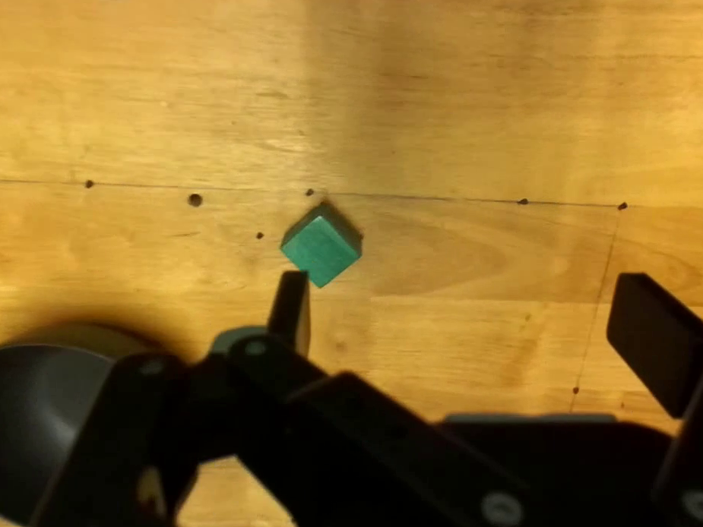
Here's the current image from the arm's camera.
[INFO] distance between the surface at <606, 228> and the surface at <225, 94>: 27cm
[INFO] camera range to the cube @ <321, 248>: 37cm
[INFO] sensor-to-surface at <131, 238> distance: 39cm
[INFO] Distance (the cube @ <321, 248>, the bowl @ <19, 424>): 29cm
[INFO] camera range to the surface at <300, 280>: 15cm
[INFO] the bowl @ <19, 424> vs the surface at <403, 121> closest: The surface at <403, 121>
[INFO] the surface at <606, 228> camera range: 38cm
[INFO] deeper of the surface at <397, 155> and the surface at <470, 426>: The surface at <397, 155>
